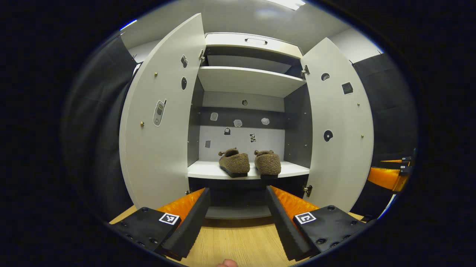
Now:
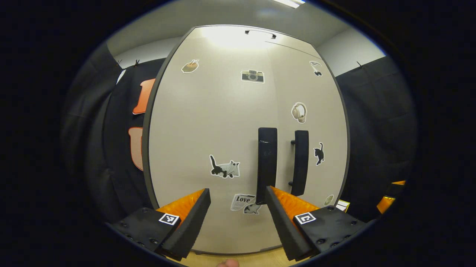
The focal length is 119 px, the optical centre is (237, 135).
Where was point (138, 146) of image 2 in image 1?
hidden
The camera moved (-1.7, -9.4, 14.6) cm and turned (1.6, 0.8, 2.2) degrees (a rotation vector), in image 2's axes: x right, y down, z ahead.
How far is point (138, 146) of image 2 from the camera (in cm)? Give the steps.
Same point in image 1: hidden, so can't triangulate
Estimated depth ~ 57.2 cm
